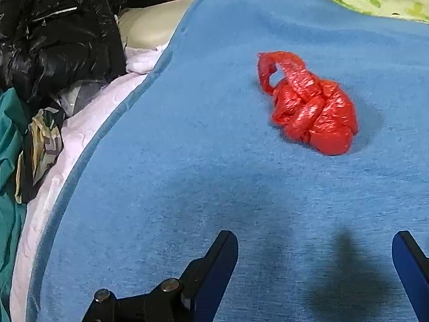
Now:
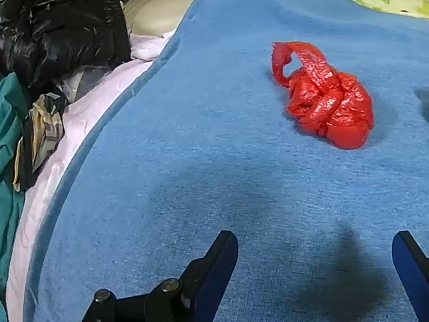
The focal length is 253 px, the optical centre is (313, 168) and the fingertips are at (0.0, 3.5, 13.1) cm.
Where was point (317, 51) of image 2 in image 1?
[299, 60]
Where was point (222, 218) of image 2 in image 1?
[210, 226]
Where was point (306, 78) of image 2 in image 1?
[288, 87]
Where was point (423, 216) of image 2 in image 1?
[408, 220]
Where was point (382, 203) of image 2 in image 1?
[366, 208]
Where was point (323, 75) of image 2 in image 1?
[304, 84]
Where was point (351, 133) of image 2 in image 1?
[333, 139]
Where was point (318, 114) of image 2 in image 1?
[300, 122]
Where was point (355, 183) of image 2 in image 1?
[339, 189]
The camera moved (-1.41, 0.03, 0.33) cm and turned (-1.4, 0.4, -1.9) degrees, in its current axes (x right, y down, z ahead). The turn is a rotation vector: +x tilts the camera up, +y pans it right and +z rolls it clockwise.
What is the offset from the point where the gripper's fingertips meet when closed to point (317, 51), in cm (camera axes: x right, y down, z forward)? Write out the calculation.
Match in image 1: (299, 60)
Lens distortion: too large to triangulate
Depth by eye ≈ 19.2 cm
Right of the camera ≈ 0.4 cm
Down from the camera ≈ -9.7 cm
From the fingertips = (right, down, depth) - fingertips = (0.4, -9.7, 19.2) - (0.0, 3.5, 13.1) = (0.4, -13.2, 6.1) cm
Between the fingers? no
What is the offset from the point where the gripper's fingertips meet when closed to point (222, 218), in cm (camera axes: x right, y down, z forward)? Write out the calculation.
Match in image 1: (210, 226)
Lens distortion: too large to triangulate
Depth by eye ≈ 16.3 cm
Right of the camera ≈ -6.2 cm
Down from the camera ≈ 3.4 cm
From the fingertips = (right, down, depth) - fingertips = (-6.2, 3.4, 16.3) - (0.0, 3.5, 13.1) = (-6.2, -0.1, 3.2) cm
Between the fingers? no
